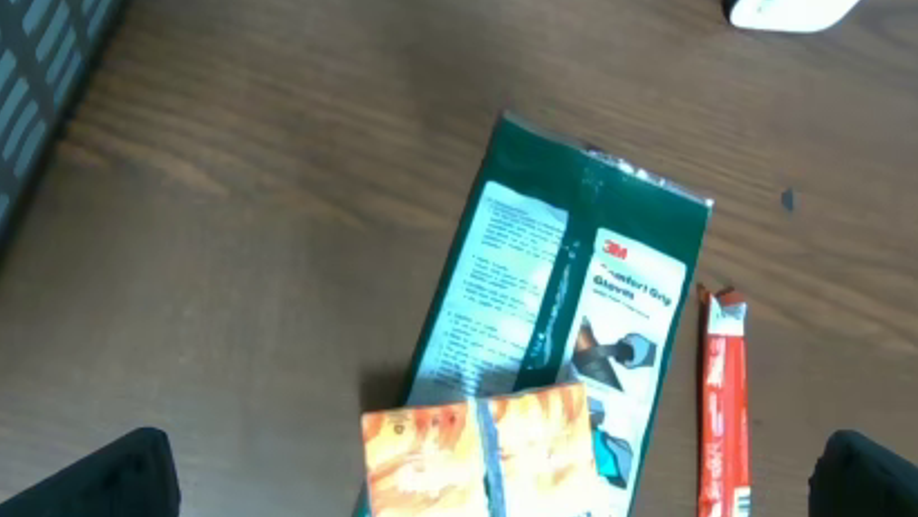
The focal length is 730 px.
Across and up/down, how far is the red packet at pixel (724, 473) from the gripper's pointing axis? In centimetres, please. Right: 12.9 cm / down: 23.2 cm
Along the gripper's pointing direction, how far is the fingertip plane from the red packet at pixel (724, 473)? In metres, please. 0.225 m
